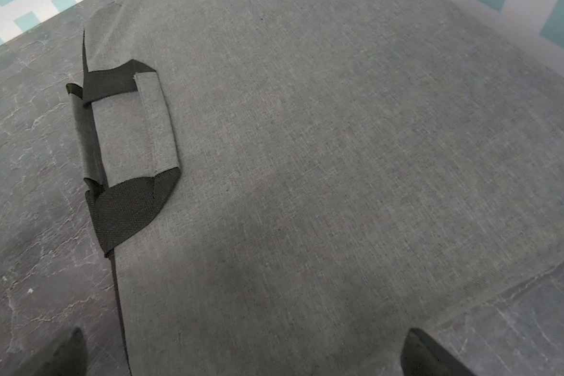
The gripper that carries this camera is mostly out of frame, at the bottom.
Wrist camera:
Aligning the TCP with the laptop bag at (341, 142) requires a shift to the right.
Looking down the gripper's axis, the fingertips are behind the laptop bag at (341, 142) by 12.7 cm.
